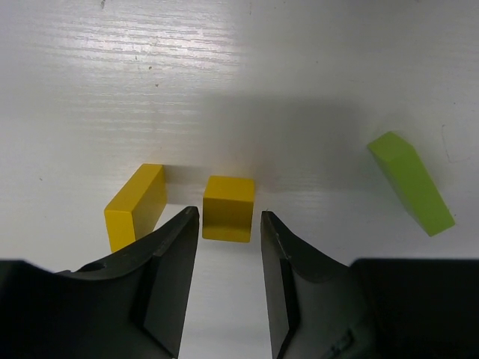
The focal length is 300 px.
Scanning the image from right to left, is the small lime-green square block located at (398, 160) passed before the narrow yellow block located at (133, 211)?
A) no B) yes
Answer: B) yes
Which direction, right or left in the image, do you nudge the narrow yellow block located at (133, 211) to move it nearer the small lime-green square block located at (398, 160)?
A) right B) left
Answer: A) right
